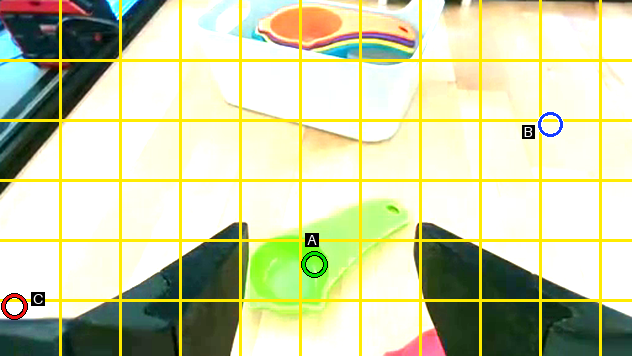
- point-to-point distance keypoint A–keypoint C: 20.0 centimeters
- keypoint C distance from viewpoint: 25.1 centimeters
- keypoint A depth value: 25.5 centimeters
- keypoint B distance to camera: 36.2 centimeters
